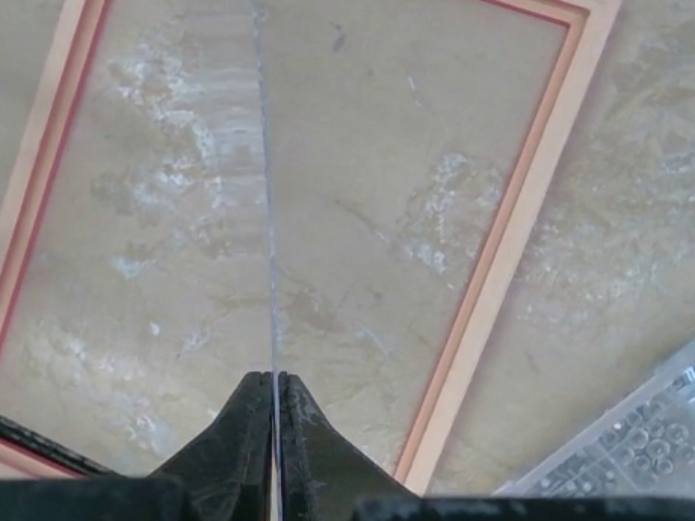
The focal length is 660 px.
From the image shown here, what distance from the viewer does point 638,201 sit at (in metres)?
0.417

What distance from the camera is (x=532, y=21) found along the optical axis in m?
0.417

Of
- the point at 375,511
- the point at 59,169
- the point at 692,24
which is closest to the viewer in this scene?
the point at 375,511

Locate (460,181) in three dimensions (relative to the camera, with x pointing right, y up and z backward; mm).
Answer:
(70, 49, -424)

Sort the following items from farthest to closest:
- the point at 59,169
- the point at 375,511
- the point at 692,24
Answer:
the point at 59,169, the point at 692,24, the point at 375,511

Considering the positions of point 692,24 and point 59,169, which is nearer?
point 692,24

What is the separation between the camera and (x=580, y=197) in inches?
16.51

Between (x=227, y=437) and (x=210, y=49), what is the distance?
38.1cm

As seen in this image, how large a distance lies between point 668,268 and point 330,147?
0.724 feet

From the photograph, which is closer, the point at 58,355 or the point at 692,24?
the point at 692,24

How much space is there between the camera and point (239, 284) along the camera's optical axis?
437 mm

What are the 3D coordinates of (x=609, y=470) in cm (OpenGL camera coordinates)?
(15.0, -12.1, -39.1)

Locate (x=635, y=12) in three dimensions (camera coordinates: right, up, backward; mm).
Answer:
(172, 149, -413)

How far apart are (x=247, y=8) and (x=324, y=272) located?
0.594 ft

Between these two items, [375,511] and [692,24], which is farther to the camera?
[692,24]

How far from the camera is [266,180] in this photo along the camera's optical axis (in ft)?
1.422

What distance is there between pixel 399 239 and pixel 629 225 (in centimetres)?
13.9

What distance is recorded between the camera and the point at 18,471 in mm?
439

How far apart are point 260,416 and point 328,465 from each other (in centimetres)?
2.5

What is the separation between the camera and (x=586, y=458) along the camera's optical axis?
1.289 ft

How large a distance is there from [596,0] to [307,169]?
196 millimetres

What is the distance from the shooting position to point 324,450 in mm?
94

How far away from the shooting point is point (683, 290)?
417mm
